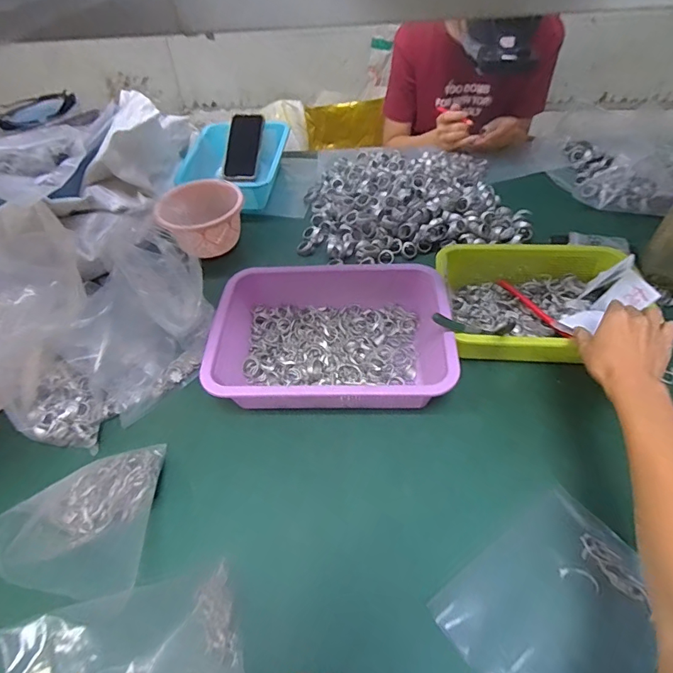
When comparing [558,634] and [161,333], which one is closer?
[558,634]

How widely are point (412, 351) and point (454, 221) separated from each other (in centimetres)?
28.9

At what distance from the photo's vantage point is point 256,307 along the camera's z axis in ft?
2.21

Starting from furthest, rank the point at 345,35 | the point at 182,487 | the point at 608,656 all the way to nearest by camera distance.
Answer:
the point at 345,35, the point at 182,487, the point at 608,656

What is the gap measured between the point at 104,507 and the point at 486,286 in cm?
58.1

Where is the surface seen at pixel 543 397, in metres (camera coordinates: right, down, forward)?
(0.265, 0.078, 0.578)

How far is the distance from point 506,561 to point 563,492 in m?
0.10

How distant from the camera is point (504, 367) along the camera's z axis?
1.997 ft

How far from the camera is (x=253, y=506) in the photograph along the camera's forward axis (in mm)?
503

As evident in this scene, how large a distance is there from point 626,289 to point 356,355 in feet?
1.19

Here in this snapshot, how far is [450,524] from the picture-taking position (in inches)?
18.84

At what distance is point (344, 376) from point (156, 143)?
0.58 metres

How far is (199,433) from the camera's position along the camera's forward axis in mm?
574

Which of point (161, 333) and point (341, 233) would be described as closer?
point (161, 333)

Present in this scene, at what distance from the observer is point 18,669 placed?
12.50 inches

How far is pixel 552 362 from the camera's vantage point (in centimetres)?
59.7

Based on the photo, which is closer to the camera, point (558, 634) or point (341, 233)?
point (558, 634)

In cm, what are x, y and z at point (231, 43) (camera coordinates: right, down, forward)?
(-39.9, -111.0, 171.2)

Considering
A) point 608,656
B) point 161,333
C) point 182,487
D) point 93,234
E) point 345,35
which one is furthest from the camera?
point 345,35

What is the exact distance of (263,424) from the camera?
1.893ft

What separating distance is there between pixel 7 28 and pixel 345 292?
1.657ft

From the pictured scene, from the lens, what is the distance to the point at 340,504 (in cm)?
50.0

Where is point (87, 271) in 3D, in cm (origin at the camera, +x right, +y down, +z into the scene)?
(-39.7, -10.4, 72.2)
